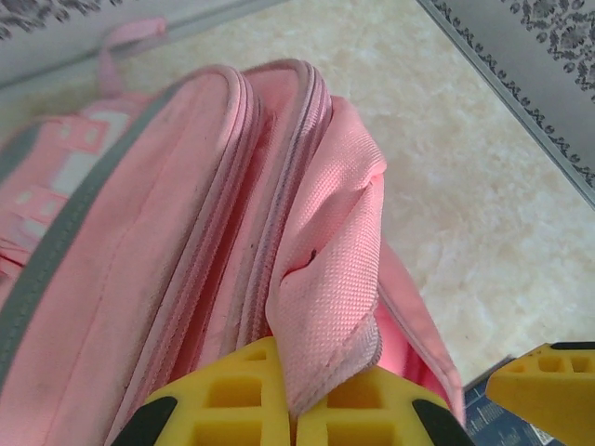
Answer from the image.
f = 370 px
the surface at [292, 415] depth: 6.3 centimetres
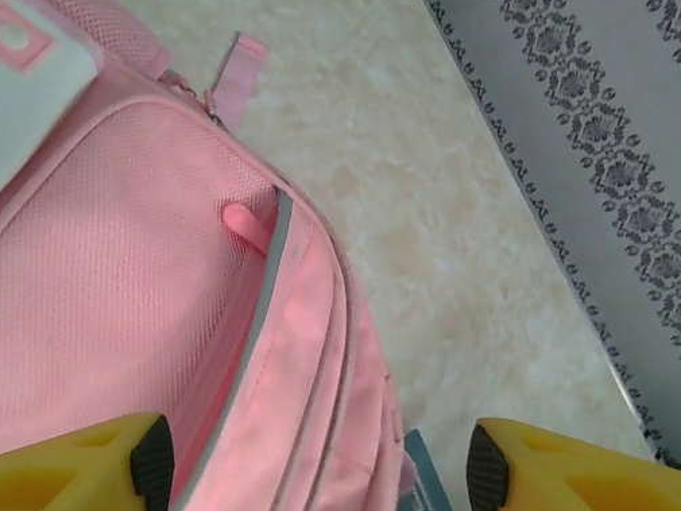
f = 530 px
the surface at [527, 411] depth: 51.6 centimetres
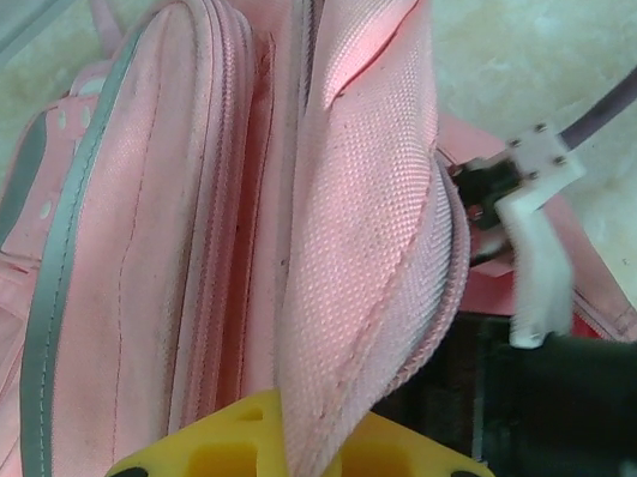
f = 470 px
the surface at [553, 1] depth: 39.1 centimetres
